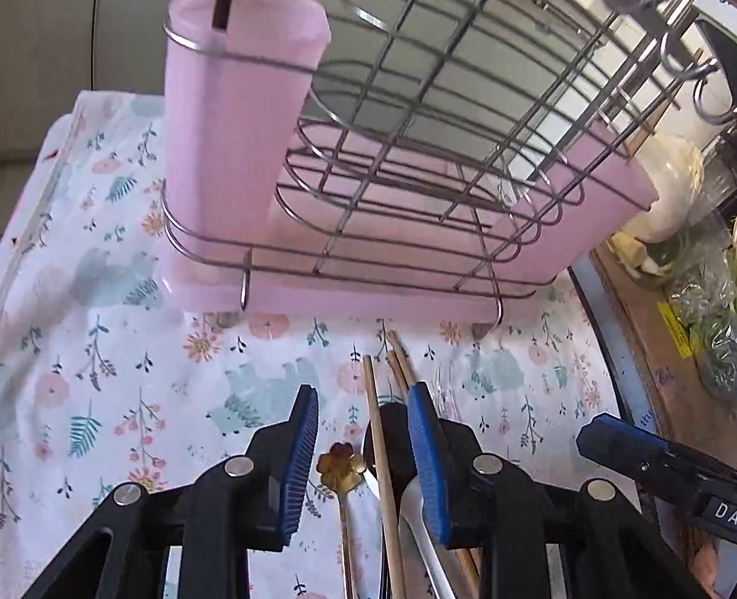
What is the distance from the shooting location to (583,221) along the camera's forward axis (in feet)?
0.652

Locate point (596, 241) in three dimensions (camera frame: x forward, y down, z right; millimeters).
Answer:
(211, -38, 147)

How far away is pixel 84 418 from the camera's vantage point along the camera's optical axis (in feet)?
0.491

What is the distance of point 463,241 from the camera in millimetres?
273

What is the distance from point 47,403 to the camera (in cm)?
14.1

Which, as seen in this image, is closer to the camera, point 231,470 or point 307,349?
point 231,470

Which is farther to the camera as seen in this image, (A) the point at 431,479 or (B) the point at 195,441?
(B) the point at 195,441

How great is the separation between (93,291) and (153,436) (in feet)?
0.306

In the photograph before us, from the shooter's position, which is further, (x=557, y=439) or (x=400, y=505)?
(x=557, y=439)

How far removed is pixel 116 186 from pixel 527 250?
287 millimetres

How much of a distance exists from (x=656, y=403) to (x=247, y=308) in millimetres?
411

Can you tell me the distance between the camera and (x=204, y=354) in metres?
0.199

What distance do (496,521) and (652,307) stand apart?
0.497m

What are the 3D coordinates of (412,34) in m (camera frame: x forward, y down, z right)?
(0.679, -0.578, 0.098)

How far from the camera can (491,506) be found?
0.223ft

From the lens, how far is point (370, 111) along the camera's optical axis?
0.854m

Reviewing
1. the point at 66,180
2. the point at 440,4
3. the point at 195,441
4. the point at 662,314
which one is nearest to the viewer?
the point at 195,441

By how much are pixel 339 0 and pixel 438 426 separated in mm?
805

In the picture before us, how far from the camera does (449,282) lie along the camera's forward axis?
24.6 centimetres

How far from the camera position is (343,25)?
0.641 metres

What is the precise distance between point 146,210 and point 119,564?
235 millimetres

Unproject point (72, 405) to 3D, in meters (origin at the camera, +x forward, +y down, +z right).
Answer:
(0.149, 0.055, -0.155)

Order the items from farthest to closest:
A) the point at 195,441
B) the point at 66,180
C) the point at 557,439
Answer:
the point at 557,439 > the point at 66,180 > the point at 195,441
